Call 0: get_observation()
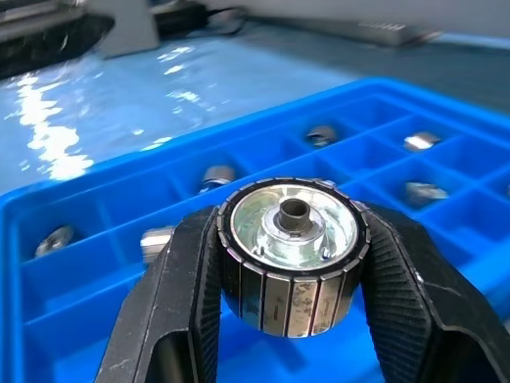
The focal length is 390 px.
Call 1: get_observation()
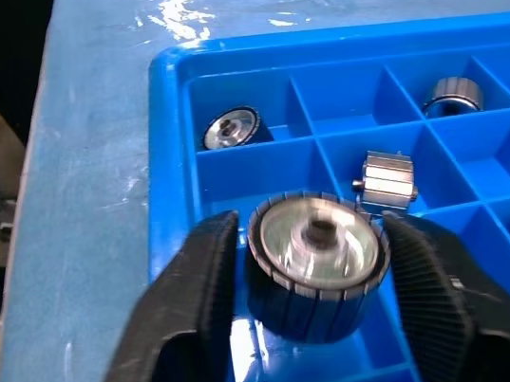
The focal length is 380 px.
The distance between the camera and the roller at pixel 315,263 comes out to 92mm.
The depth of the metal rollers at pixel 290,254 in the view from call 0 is 81mm.
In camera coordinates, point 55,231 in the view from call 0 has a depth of 249mm.
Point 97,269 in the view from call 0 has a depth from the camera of 233mm.
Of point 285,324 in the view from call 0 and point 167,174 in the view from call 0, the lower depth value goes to point 285,324 in the view from call 0.
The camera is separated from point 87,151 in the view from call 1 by 225mm.
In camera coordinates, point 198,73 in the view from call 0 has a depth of 648mm.
